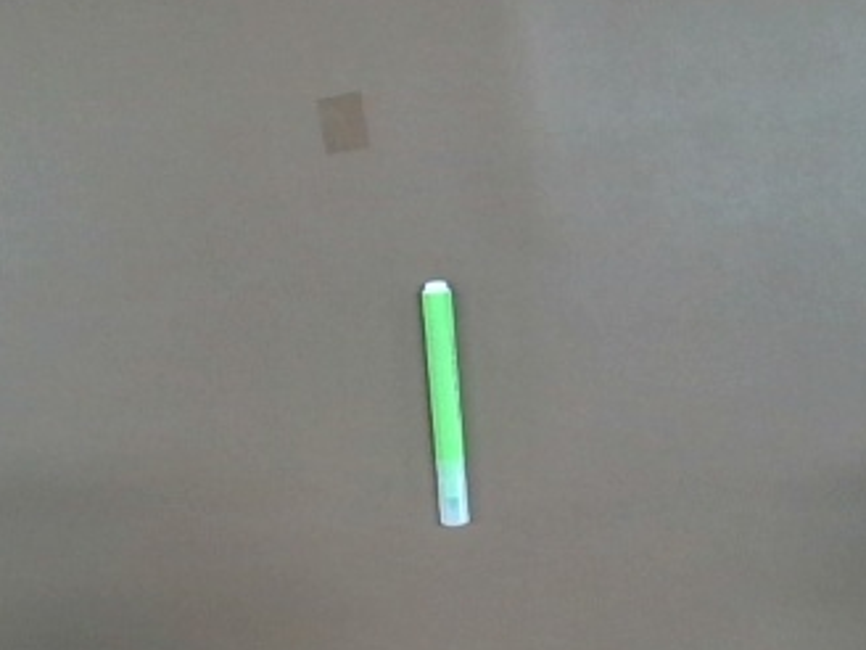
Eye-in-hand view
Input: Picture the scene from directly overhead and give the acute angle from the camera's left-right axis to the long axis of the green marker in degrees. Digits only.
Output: 85
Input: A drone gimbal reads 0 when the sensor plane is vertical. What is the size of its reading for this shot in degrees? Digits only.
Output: 87
